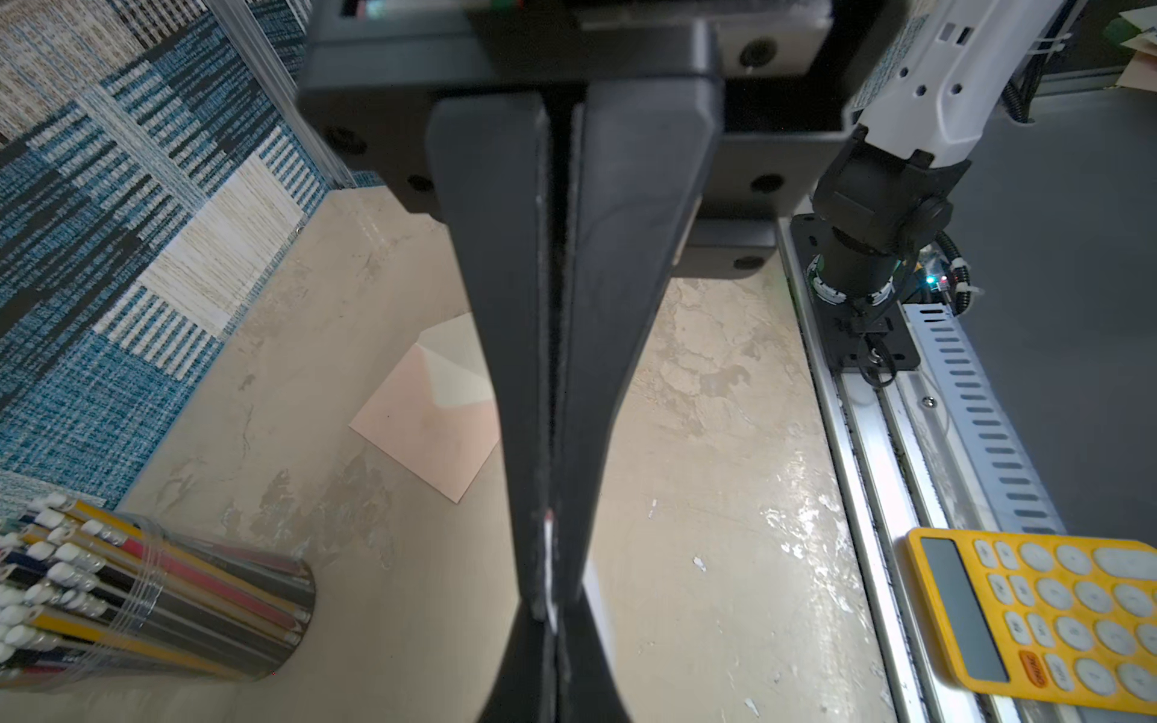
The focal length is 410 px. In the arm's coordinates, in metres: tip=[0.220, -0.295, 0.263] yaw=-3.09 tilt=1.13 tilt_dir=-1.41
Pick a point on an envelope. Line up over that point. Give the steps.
Envelope: pixel (425, 419)
Spot straight below the gripper: (552, 583)
Offset right in the image ≈ -0.189 m
Offset up in the image ≈ 0.187 m
Image right, in the arm's axes = (cos(yaw), sin(yaw)) = (cos(-3.09), sin(-3.09)) = (-0.999, -0.052)
Image up, in the arm's axes = (-sin(yaw), cos(yaw)) = (0.052, -0.999)
Move = offset right * image right + offset up * image up = -0.189 * (-0.999, -0.052) + 0.187 * (0.052, -0.999) = (0.199, -0.177) m
New position = tip + move = (0.220, -0.295) + (0.199, -0.177) = (0.419, -0.472) m
Length of the move = sqrt(0.199^2 + (-0.177)^2) = 0.266 m
Lined up already (within 0.02 m)? 0.266 >= 0.02, so no
